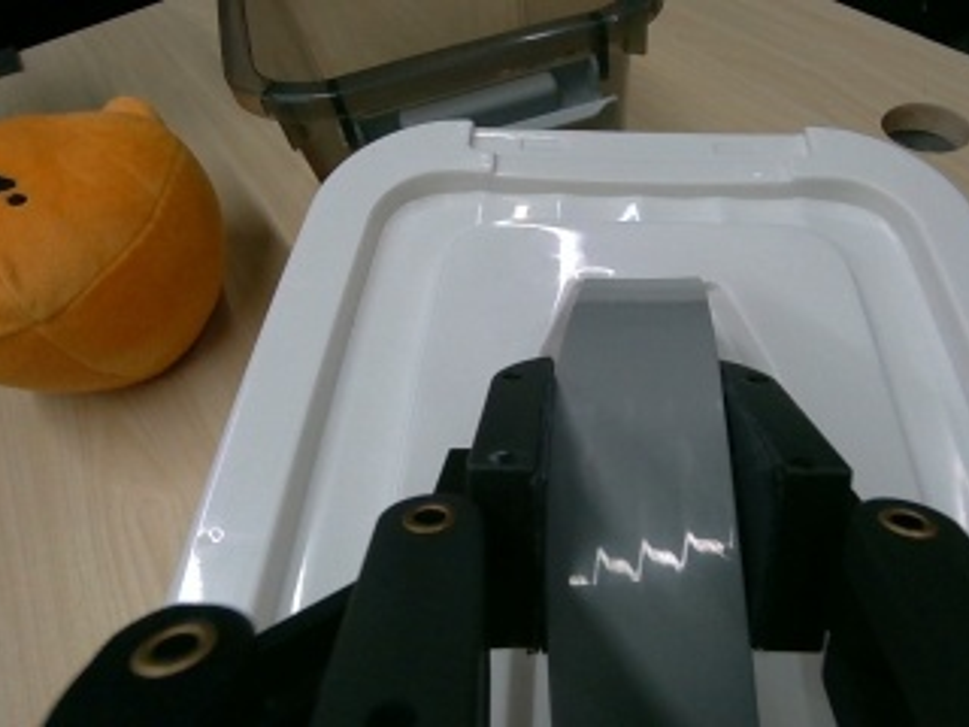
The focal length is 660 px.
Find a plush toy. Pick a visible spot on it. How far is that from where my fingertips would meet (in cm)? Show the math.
Where the fingertips would meet: at (615, 414), depth ≈ 11.2 cm
Plush toy: at (71, 207), depth ≈ 25.1 cm
Forward = object depth − fingertip depth = 25.1 − 11.2 = 13.9 cm
Right of the fingertips ≈ -19.8 cm
Down from the fingertips ≈ -6.9 cm
Distance = √(forward² + right² + down²) = √(13.9² + (-19.8)² + (-6.9)²) = 25.2 cm
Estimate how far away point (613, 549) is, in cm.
7.8
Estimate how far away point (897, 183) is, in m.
0.17
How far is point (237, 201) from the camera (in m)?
0.40
